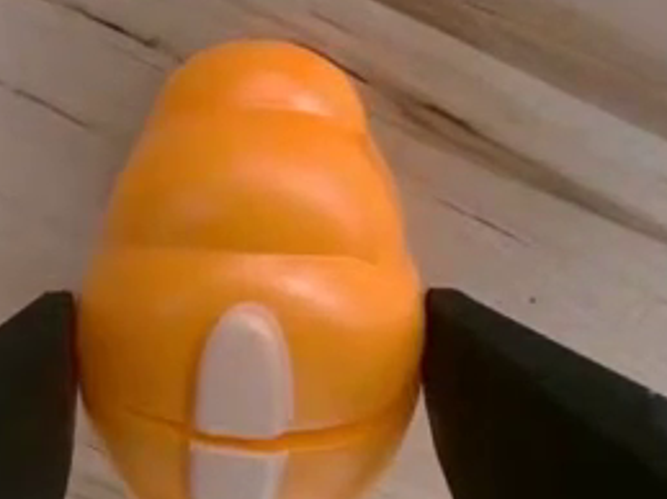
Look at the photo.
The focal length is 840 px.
Query: How much distance lies between the orange fruit near x=248, y=338 and the surface at x=462, y=173, point to point?
Result: approx. 4.2 centimetres
Query: Estimate the camera's range to the orange fruit near x=248, y=338.
Result: approx. 8.7 centimetres
Query: Camera-to-surface at x=462, y=173 range?
Result: approx. 11.4 centimetres
Query: How much distance separates the camera from the surface at x=439, y=45?
Result: approx. 10.6 centimetres
Query: Estimate the real-world distance between the surface at x=261, y=451 and the surface at x=153, y=127.
Result: approx. 3.9 centimetres
Query: How much farther than the surface at x=570, y=376 is the surface at x=498, y=114 from the camera?
Result: approx. 2.6 centimetres
